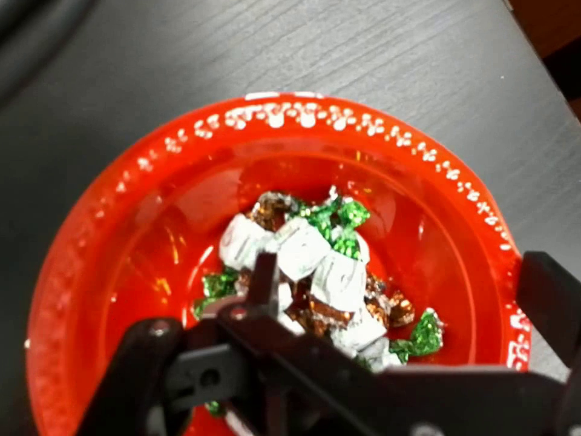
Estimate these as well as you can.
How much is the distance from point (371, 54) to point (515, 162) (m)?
0.090 metres.

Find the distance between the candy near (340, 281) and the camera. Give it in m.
0.180 metres.

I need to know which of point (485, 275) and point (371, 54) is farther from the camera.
Point (371, 54).

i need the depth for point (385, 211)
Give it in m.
0.186 metres.

